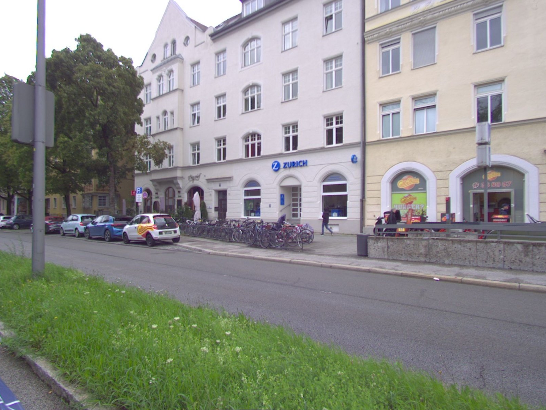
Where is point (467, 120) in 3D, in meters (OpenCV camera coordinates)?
(9.36, -3.94, 16.97)

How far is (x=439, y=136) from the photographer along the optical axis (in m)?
17.7

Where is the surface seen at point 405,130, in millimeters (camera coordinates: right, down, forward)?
(7102, -3915, 18682)

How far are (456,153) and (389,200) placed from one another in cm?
393

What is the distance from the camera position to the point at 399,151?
1890 centimetres

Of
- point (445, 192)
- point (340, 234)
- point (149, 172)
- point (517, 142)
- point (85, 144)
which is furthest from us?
point (149, 172)

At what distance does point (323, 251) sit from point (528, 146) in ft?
34.0

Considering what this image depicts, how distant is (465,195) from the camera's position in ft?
56.7

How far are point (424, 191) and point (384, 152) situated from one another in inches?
116

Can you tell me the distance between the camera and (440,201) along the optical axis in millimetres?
17627

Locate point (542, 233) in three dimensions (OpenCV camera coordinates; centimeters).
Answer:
(667, 68, 883)

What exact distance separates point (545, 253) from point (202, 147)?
24922 mm

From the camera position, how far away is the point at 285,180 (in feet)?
78.0

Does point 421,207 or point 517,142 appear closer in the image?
point 517,142

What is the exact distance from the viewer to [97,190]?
42.6 meters

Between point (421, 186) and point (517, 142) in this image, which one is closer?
point (517, 142)

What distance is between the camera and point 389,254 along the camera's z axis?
35.3ft

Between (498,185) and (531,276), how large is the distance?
9.78 m

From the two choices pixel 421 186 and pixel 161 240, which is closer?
pixel 161 240

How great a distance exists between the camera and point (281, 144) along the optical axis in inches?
942

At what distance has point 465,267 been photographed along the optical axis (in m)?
9.27

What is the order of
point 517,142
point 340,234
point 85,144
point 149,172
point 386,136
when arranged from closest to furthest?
point 517,142
point 386,136
point 340,234
point 85,144
point 149,172

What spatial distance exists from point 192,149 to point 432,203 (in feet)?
67.2
